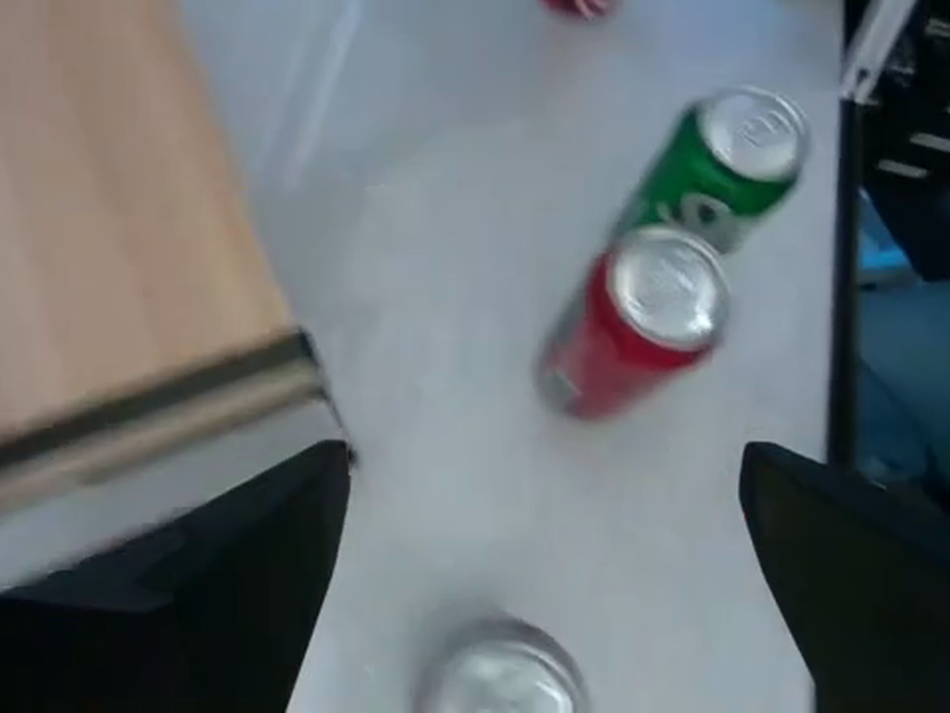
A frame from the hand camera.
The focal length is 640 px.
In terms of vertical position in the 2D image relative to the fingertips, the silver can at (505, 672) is further down.
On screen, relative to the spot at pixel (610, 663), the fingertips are higher.
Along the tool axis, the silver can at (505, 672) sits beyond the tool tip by 7.1 centimetres.
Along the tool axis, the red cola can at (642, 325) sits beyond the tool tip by 15.5 centimetres.
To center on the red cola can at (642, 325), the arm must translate right.
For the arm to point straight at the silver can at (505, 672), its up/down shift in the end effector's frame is 11.7 centimetres down.
